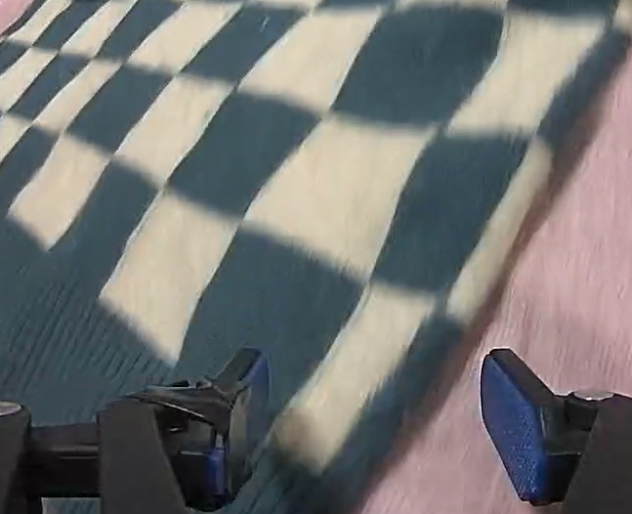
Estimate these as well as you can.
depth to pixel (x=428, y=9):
22.5 cm
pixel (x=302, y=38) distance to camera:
26.5 cm
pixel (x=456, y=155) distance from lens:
18.8 cm
